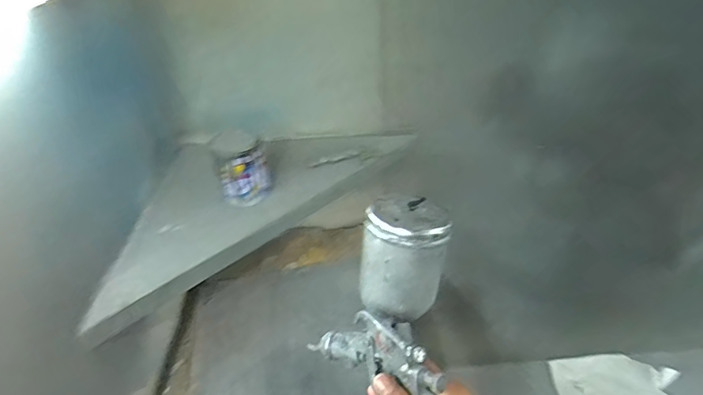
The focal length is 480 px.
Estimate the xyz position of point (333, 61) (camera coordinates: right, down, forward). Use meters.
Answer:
(-0.043, -0.332, 1.182)

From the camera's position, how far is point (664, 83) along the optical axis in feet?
4.29

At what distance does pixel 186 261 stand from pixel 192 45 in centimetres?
54.0

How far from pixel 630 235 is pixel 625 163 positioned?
294 millimetres

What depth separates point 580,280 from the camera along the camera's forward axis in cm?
185.6

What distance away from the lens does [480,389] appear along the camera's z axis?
1.64m

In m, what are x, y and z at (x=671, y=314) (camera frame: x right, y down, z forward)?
(1.202, 0.441, 1.823)

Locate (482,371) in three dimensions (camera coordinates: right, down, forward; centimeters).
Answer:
(44.6, 59.5, 165.5)

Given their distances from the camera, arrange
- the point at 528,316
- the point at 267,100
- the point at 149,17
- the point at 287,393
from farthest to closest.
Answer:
the point at 528,316 > the point at 267,100 > the point at 149,17 > the point at 287,393

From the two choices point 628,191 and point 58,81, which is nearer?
point 58,81

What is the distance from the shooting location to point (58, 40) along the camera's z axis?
779mm

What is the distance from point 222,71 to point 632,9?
104.7cm

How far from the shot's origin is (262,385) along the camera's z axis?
0.99 meters

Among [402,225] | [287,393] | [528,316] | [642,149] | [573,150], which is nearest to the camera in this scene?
[402,225]

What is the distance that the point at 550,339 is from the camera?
76.10 inches

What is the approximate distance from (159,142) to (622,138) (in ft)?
4.52

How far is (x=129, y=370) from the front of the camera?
92.6 centimetres

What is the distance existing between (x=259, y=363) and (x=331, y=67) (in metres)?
0.71

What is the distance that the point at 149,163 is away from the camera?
1.09 meters

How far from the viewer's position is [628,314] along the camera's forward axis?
1874mm

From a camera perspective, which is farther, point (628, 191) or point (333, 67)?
point (628, 191)

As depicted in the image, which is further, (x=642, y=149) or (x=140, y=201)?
(x=642, y=149)

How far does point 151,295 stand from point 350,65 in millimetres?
689
